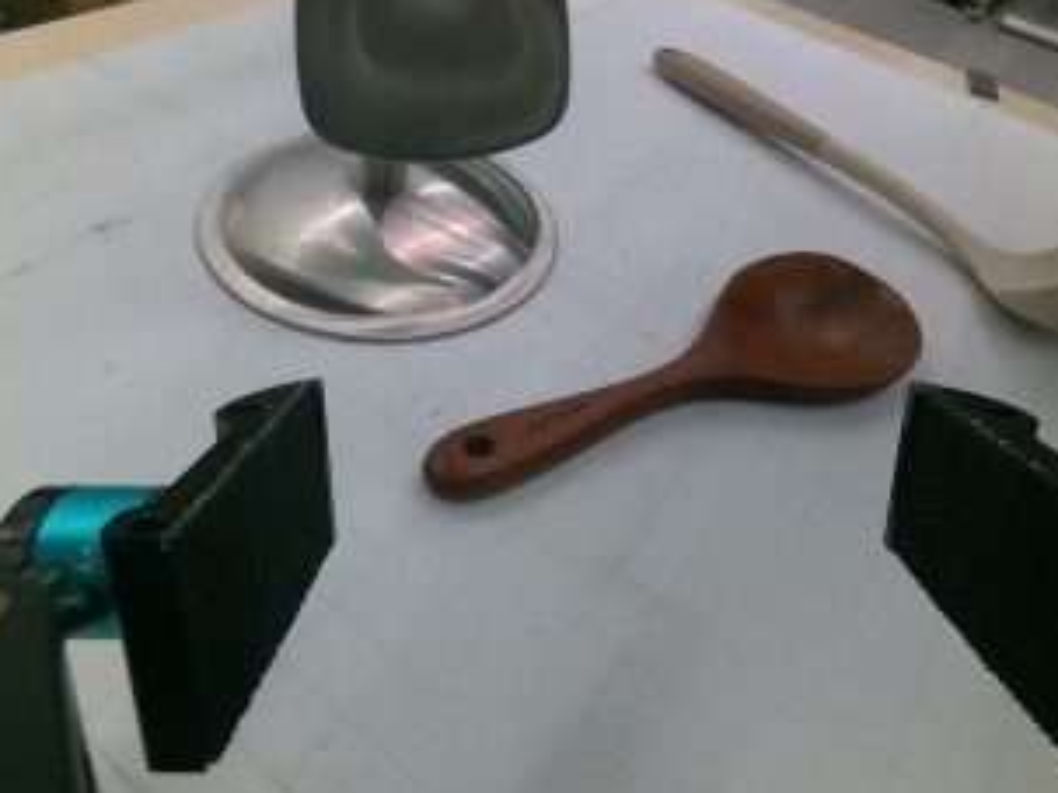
Question: Tell me how wide the handle at (515, 445) is. A rough figure will do. Answer in a sentence.
Answer: I'd say 2 centimeters.

